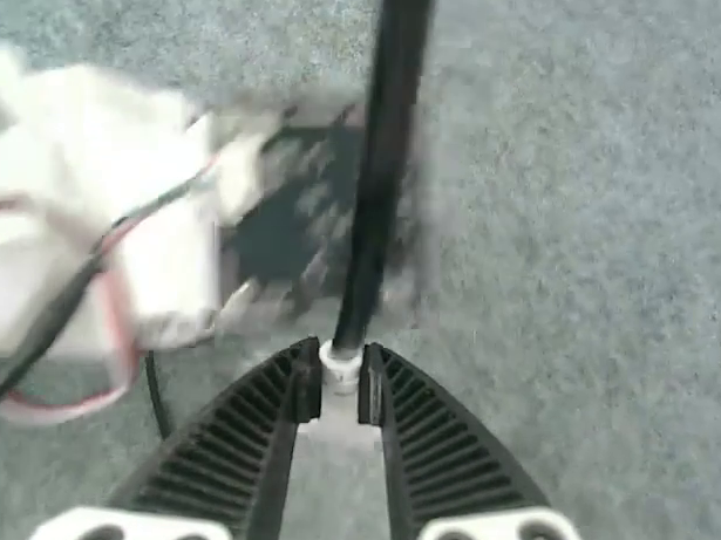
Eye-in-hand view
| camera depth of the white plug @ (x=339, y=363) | 5.3 inches |
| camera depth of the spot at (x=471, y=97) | 10.7 inches |
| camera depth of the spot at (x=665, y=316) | 11.2 inches |
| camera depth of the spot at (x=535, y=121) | 10.9 inches |
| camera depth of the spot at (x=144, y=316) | 9.2 inches |
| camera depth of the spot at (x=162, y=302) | 9.2 inches |
